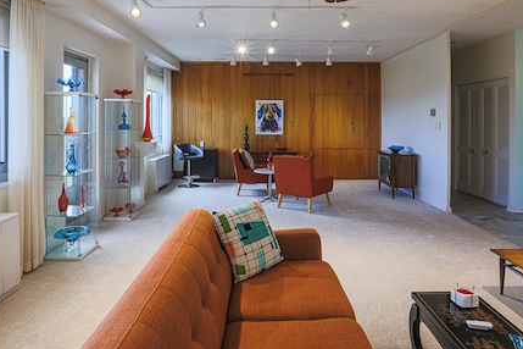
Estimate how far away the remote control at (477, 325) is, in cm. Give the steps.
Edges: (465, 323), (493, 326)
Real span across the line of sight: about 13.5 cm
Span in pixels = sqrt((493 - 465)^2 + (326 - 323)^2) = 28 px
Focal length: about 370 px
Depth = focal length * real span / span in pixels = 370 * 13.5 / 28 = 178.4 cm
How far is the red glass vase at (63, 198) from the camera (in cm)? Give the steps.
Edges: (63, 183), (63, 213)
Real span across the line of sight: about 30.7 cm
Span in pixels = 213 - 183 = 30 px
Depth = focal length * real span / span in pixels = 370 * 30.7 / 30 = 378.6 cm
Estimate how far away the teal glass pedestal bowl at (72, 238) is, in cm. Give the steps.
Edges: (53, 234), (88, 234)
Real span across the line of sight: about 34.9 cm
Span in pixels = 88 - 53 = 35 px
Depth = focal length * real span / span in pixels = 370 * 34.9 / 35 = 368.9 cm
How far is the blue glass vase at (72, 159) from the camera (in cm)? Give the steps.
Edges: (71, 138), (71, 175)
Real span across the line of sight: about 38.4 cm
Span in pixels = 175 - 138 = 37 px
Depth = focal length * real span / span in pixels = 370 * 38.4 / 37 = 384.0 cm
